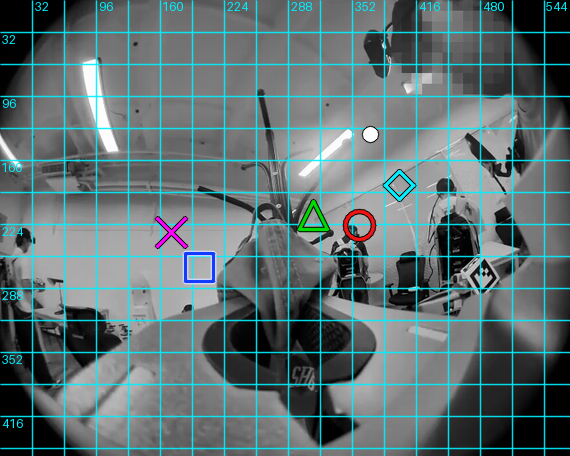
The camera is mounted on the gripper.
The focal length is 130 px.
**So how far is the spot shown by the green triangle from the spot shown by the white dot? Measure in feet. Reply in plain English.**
The distance separating the spot shown by the green triangle and the spot shown by the white dot is roughly 8.7ft.

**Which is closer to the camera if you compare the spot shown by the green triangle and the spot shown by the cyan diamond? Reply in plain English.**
Between the spot shown by the green triangle and the spot shown by the cyan diamond, the one closer to the camera is the spot shown by the cyan diamond.

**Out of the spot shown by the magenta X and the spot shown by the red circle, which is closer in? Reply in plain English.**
From the camera's viewpoint, the closer of the spot shown by the magenta X and the spot shown by the red circle is the spot shown by the magenta X.

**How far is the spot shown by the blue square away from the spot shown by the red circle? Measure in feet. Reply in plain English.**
Straight-line distance, the spot shown by the blue square to the spot shown by the red circle: 11.3ft.

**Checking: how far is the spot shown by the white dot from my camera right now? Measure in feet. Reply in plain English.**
Relative to the camera, the spot shown by the white dot sits at a depth of 7.8ft.

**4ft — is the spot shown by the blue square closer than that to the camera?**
no

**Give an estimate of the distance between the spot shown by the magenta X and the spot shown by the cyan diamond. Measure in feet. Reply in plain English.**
The straight-line distance between the spot shown by the magenta X and the spot shown by the cyan diamond is 14.8ft.

